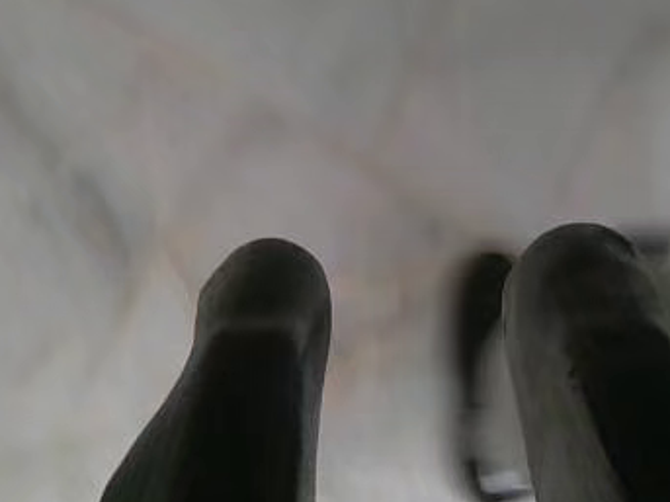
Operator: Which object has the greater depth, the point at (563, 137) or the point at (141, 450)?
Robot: The point at (563, 137)
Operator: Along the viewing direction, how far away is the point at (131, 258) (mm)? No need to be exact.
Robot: 619mm
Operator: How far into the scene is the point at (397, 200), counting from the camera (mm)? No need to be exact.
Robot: 599mm
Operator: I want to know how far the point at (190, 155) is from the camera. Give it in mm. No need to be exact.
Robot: 609mm
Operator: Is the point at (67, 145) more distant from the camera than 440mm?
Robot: Yep
